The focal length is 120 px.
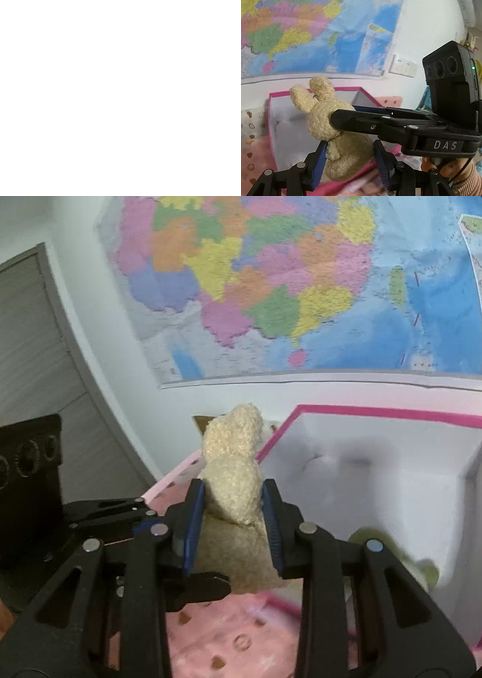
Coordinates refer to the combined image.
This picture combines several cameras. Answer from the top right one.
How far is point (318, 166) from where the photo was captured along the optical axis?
0.069 m

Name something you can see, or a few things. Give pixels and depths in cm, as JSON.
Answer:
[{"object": "rabbit", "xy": [348, 155], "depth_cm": 10.4}]

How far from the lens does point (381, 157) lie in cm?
8.4

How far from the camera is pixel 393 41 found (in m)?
0.425

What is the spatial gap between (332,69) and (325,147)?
0.283 metres

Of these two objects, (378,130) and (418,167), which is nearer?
(378,130)

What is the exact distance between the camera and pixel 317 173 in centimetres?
6.6

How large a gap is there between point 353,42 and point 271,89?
0.908 feet

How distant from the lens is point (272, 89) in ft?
0.833

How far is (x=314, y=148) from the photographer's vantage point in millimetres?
258

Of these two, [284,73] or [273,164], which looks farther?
[284,73]

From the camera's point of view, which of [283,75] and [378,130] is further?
[283,75]

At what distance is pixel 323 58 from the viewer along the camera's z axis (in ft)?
1.001

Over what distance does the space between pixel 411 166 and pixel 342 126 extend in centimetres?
24.0

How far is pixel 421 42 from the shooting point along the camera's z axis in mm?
536

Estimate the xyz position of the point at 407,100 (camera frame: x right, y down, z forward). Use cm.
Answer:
(32.1, 1.1, 76.4)

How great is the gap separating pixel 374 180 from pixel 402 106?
0.634 m

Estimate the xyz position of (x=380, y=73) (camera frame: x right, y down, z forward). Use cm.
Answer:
(8.0, -10.2, 47.7)
